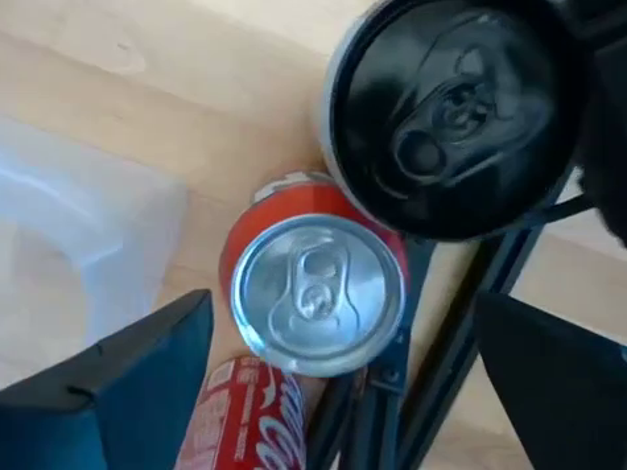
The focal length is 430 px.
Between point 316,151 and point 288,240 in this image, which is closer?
point 288,240

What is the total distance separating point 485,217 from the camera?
9.9 cm

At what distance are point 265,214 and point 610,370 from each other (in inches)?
3.72

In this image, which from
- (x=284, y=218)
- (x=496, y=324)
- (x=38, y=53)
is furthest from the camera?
(x=38, y=53)

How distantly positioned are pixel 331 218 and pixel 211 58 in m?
0.15

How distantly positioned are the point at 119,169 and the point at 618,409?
246 mm

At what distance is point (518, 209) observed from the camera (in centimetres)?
9.9

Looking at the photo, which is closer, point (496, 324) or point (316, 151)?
point (496, 324)

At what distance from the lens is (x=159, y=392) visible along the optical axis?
0.238ft

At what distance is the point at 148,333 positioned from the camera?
0.07 metres

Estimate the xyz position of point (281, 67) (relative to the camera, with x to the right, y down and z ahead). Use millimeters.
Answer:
(-17, -91, 232)

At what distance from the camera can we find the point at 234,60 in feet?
0.75

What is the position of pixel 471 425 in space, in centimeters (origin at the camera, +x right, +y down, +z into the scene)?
(11.0, 13.2, 29.4)

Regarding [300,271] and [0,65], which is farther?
[0,65]

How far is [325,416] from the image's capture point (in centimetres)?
27.4

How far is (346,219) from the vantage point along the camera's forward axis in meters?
0.13

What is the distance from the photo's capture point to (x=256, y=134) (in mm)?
240

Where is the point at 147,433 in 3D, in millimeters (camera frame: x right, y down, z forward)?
(-27, 32, 69)

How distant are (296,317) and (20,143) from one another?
0.667 ft

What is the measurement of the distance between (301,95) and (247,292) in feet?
0.46

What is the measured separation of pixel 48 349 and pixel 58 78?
0.17m

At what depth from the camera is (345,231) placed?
0.423ft

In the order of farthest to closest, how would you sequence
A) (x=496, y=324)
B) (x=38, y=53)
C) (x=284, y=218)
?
1. (x=38, y=53)
2. (x=284, y=218)
3. (x=496, y=324)
